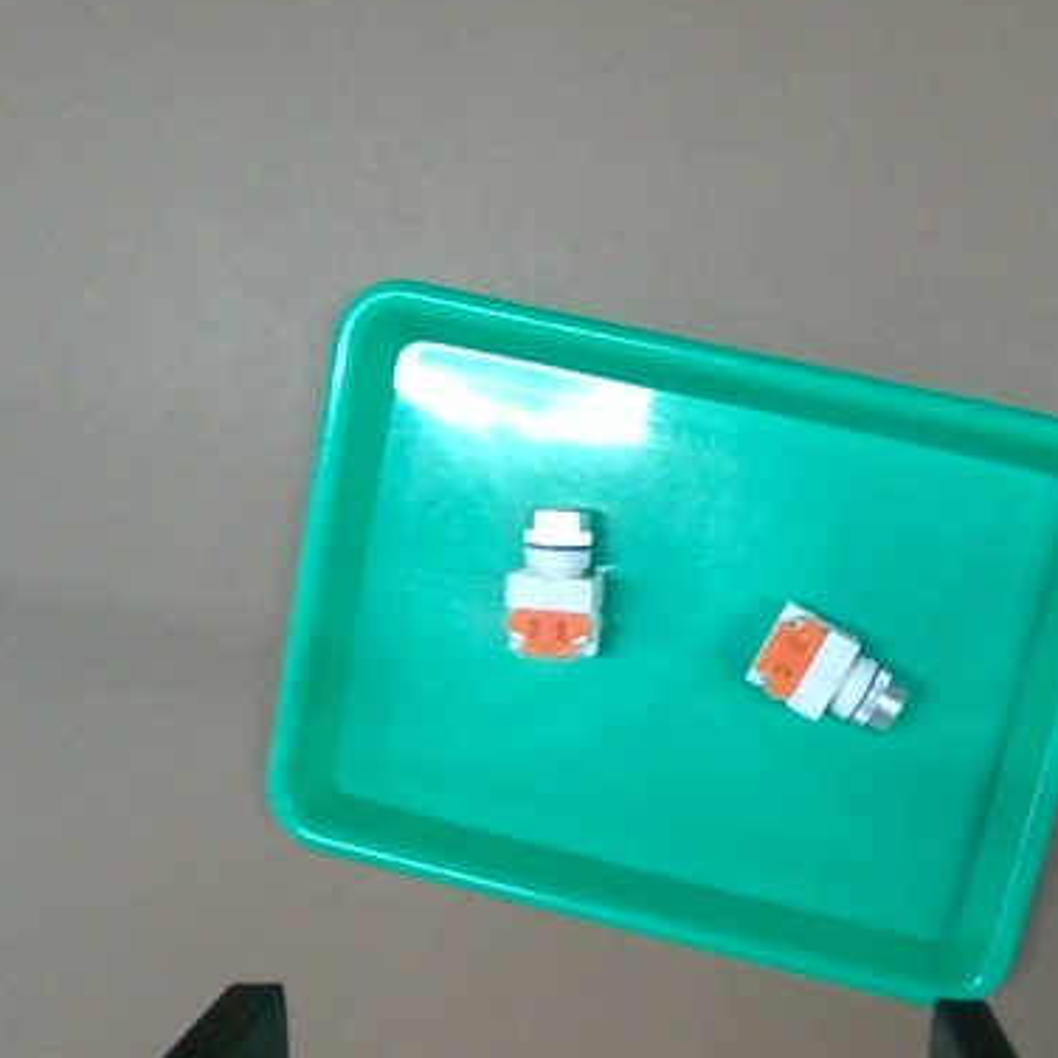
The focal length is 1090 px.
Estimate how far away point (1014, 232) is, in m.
0.440
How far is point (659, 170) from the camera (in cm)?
45.1
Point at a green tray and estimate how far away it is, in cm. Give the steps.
Pixel: (628, 789)
Edge pixels: (630, 927), (754, 355)
Span in the image = sqrt((754 - 630)^2 + (927 - 355)^2) = 585 px
Actual span: about 25.0 cm
Distance from the camera = focal length * actual span / span in the image = 1090 * 25.0 / 585 = 46.6 cm
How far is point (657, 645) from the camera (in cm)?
48.4
